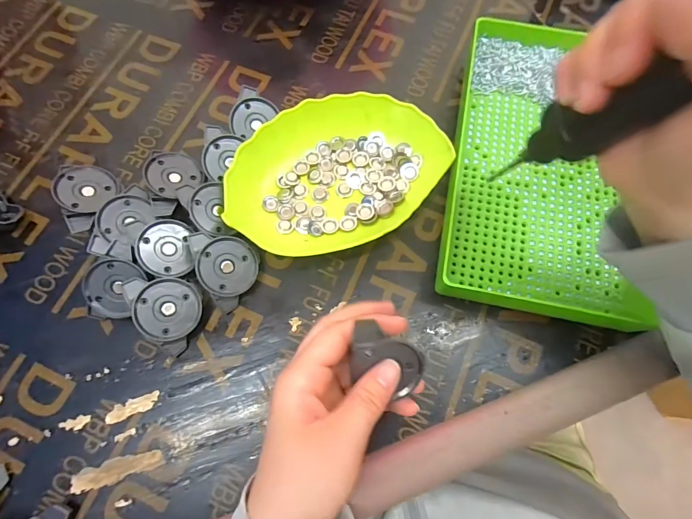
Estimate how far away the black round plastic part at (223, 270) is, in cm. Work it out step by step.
Edges: (252, 245), (212, 299)
Real size ≈ 4.9 cm
Apparent size = √((252 − 212)² + (299 − 245)²) = 67 px
Focal length ≈ 360 px
Depth = focal length × real size ÷ apparent size = 360 × 4.9 ÷ 67 = 26.3 cm
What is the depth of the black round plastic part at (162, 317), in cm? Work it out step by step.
Edges: (188, 282), (149, 341)
Real size ≈ 5.0 cm
Apparent size = √((188 − 149)² + (341 − 282)²) = 71 px
Depth = focal length × real size ÷ apparent size = 360 × 5.0 ÷ 71 = 25.4 cm
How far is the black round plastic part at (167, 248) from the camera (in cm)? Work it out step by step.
Edges: (134, 252), (191, 252)
Real size ≈ 4.2 cm
Apparent size = 191 − 134 = 57 px
Depth = focal length × real size ÷ apparent size = 360 × 4.2 ÷ 57 = 26.5 cm
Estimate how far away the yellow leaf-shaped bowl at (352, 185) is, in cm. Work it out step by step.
Edges: (227, 225), (435, 122)
Real size ≈ 18.4 cm
Apparent size = √((435 − 227)² + (225 − 122)²) = 232 px
Depth = focal length × real size ÷ apparent size = 360 × 18.4 ÷ 232 = 28.6 cm
